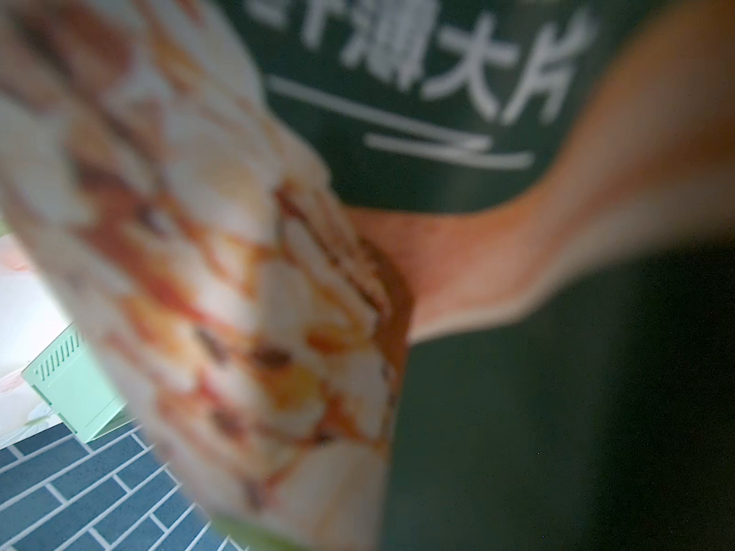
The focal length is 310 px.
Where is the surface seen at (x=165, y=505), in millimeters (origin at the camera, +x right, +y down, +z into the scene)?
(-361, 387, 587)

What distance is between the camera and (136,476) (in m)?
0.590

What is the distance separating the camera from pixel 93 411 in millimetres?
343

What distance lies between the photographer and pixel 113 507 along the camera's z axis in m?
0.536

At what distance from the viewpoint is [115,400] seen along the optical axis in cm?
34.3

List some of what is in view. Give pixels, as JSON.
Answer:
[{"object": "bag", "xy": [241, 238]}]

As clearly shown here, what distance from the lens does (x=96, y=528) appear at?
19.88 inches

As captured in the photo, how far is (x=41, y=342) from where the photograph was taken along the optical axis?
1.134 ft

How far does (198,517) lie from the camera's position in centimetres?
61.0

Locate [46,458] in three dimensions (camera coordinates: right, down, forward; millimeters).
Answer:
(-492, 264, 526)

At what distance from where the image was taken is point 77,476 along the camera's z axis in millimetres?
533
